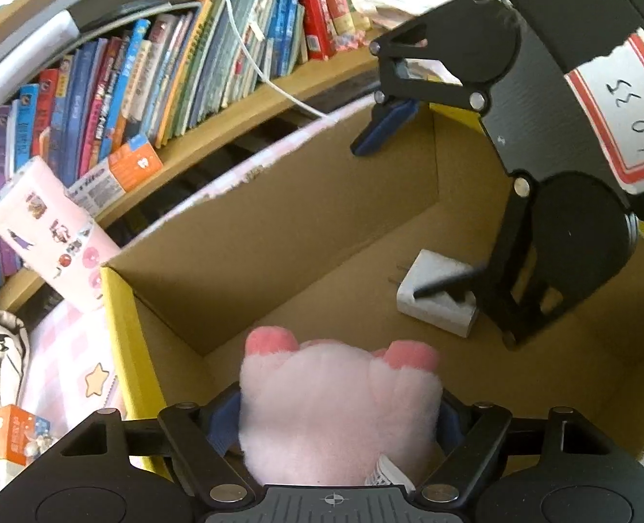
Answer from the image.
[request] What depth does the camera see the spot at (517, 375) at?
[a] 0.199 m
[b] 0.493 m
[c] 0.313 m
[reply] a
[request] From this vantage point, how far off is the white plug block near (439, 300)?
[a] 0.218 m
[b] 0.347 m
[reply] a
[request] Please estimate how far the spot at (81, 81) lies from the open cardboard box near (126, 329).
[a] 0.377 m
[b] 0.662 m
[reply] a
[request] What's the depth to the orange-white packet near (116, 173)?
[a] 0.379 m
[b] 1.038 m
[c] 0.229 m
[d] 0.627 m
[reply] a
